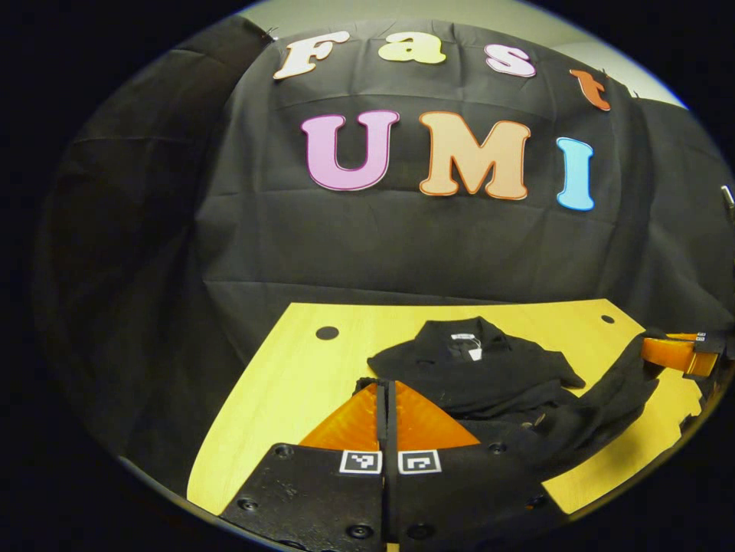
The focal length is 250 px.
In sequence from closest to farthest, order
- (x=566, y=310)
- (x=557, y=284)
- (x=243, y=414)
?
(x=243, y=414), (x=566, y=310), (x=557, y=284)

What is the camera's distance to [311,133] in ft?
2.016

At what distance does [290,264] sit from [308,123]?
0.523m

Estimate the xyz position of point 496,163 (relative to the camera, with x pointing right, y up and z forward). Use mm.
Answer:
(356, 365, 546)

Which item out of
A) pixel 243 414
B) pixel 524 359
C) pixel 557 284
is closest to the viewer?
pixel 243 414

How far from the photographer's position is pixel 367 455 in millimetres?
64

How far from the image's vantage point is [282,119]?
0.601 m

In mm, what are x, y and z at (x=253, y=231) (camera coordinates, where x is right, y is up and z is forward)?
(-375, 165, 722)

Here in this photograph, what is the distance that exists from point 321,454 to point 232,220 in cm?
81.8

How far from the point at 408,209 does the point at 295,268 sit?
1.346ft

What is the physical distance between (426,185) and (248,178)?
562mm

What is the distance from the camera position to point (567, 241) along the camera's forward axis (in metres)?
0.587

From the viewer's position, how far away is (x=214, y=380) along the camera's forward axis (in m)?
0.682

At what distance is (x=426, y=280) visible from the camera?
71.8 cm

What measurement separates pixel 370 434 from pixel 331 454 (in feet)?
0.078

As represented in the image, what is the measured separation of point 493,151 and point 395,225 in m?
0.388

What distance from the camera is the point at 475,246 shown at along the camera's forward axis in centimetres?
65.4

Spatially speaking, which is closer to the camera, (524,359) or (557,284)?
(524,359)

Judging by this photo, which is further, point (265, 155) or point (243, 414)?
point (265, 155)

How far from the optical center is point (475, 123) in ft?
1.680

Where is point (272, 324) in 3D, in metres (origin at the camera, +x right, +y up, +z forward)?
(-0.354, -0.200, 0.829)

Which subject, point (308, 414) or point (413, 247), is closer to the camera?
point (308, 414)

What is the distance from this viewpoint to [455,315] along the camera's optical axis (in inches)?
21.15
